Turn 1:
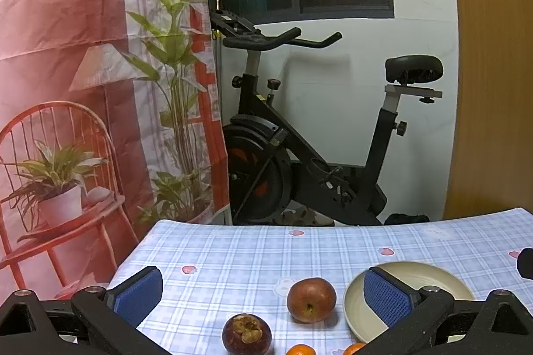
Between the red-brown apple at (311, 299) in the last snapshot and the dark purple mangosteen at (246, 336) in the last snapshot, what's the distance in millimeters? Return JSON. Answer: {"value_mm": 97}
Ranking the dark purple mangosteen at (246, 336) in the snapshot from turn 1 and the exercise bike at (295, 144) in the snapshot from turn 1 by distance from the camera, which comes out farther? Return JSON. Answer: {"value": "exercise bike"}
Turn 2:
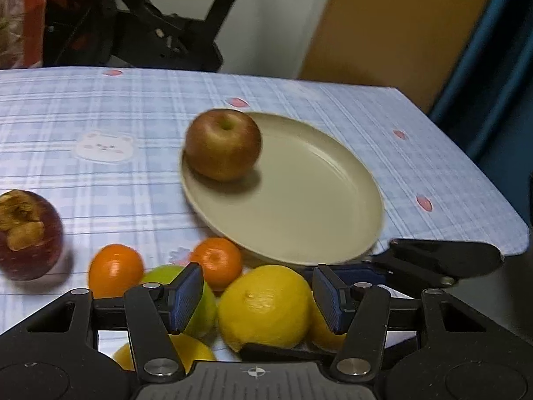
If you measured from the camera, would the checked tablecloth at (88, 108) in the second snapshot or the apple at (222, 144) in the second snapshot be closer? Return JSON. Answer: {"value": "apple"}
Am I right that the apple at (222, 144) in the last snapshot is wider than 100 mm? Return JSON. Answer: {"value": false}
